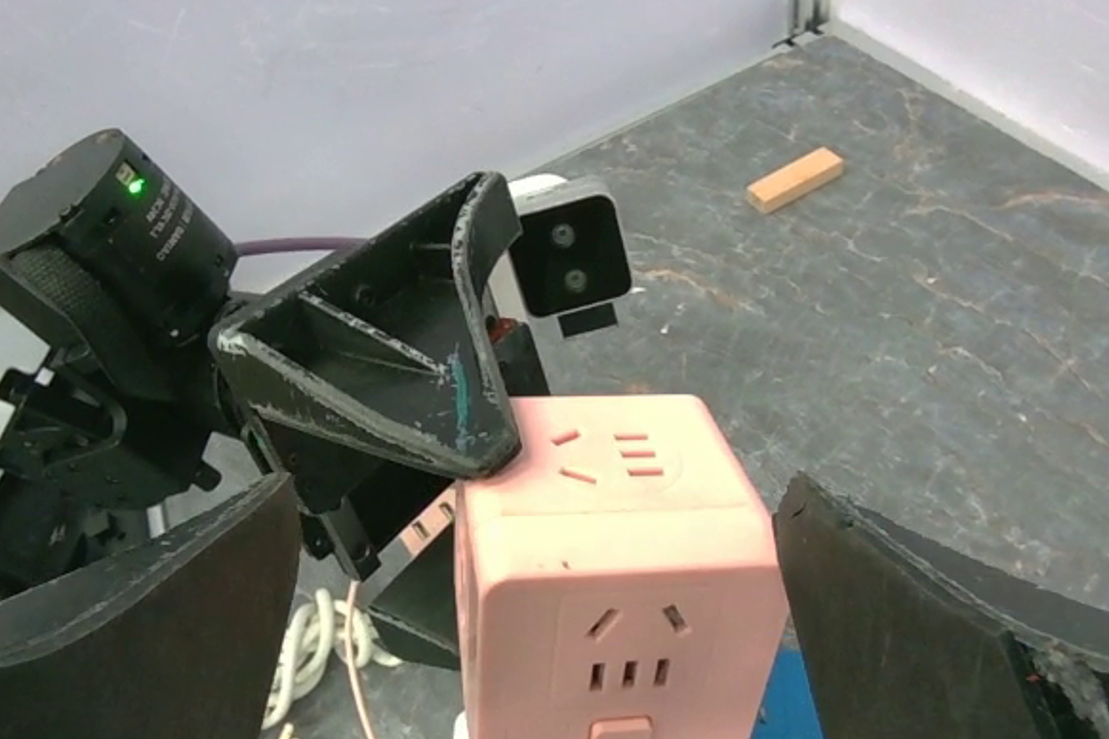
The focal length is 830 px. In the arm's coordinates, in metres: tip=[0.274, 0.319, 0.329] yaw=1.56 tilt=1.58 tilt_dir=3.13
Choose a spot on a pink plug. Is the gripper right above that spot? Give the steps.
Pink plug: at (620, 599)
Where the gripper would land: (545, 508)
Error right in the image: about 0.012 m
Error up in the image: about -0.017 m
Image right, in the arm's axes = (cos(yaw), sin(yaw)) = (cos(1.56), sin(1.56)) = (0.011, 1.000)
Image up, in the arm's axes = (-sin(yaw), cos(yaw)) = (-1.000, 0.011)
Move = error right * image right + error up * image up = 0.012 * (0.011, 1.000) + (-0.017) * (-1.000, 0.011) = (0.017, 0.012) m
New position = tip + move = (0.274, 0.319) + (0.017, 0.012) = (0.291, 0.331) m
Length of the move = sqrt(0.017^2 + 0.012^2) = 0.021 m
Lined up (within 0.02 m)? 0.021 >= 0.02, so no
